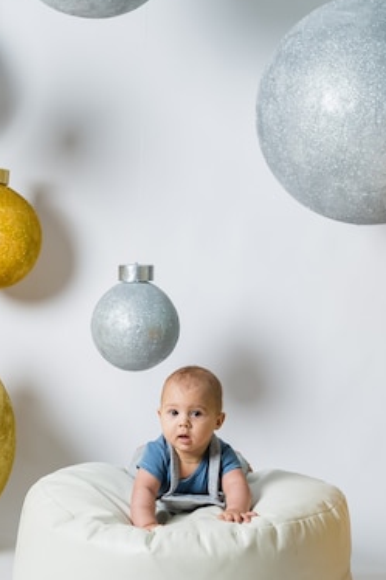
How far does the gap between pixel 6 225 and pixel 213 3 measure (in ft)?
2.97

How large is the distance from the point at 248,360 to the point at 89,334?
457mm

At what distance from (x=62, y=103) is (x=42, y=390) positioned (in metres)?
0.82

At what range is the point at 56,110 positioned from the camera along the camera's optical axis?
10.0ft

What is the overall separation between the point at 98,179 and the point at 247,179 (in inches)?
16.7

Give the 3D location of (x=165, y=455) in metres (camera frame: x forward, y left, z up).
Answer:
(2.40, 0.06, -0.36)

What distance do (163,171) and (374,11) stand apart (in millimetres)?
1194

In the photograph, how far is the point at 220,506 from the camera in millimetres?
2358

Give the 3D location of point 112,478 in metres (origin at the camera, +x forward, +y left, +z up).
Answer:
(2.47, 0.18, -0.43)

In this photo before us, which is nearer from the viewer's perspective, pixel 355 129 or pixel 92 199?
pixel 355 129

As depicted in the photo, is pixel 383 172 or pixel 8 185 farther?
pixel 8 185

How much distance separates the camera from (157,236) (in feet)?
9.99

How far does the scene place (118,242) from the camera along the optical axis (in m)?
3.06

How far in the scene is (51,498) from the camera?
2.26 metres

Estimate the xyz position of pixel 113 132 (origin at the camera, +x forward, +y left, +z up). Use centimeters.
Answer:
(305, 23, 45)

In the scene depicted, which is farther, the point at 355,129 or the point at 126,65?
the point at 126,65

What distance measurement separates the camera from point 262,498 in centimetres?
234

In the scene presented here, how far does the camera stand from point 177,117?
9.97ft

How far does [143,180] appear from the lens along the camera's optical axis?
3049 millimetres

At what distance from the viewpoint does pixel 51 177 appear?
306cm

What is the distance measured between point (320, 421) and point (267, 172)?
71 centimetres
